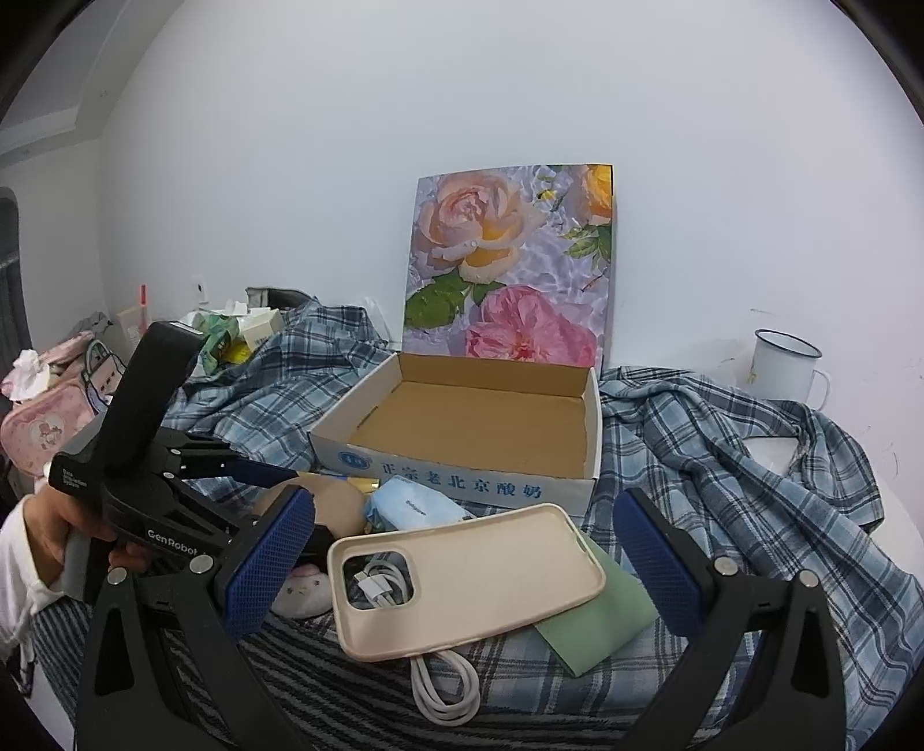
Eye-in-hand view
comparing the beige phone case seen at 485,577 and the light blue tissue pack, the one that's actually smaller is the light blue tissue pack.
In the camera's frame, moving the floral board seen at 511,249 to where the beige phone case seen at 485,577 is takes 5.4cm to the left, 28.8cm down and 27.1cm back.
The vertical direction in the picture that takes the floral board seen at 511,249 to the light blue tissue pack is down.
